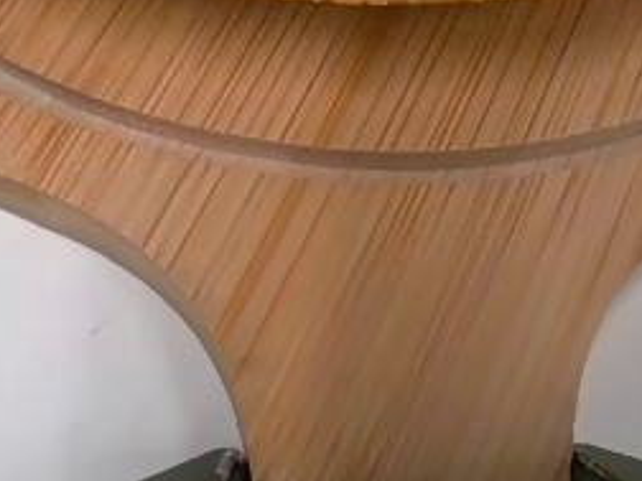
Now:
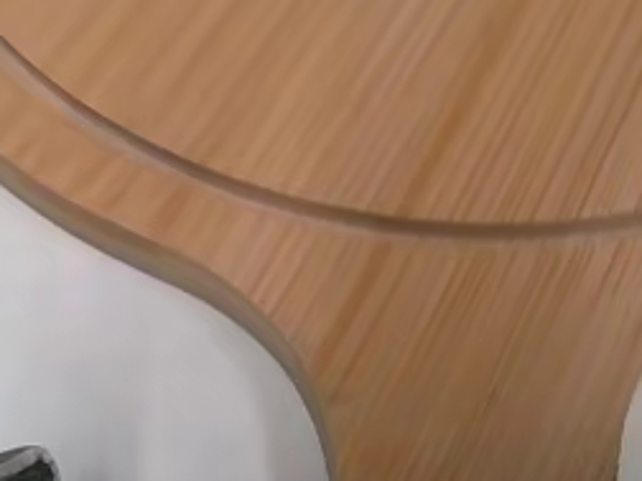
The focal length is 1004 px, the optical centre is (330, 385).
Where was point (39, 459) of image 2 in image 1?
on the gripper
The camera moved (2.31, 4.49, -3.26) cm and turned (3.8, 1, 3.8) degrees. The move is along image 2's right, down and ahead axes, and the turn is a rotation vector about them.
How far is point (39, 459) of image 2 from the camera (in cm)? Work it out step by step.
Match in image 1: it moves with the camera, so can't triangulate
Depth by eye ≈ 9.8 cm
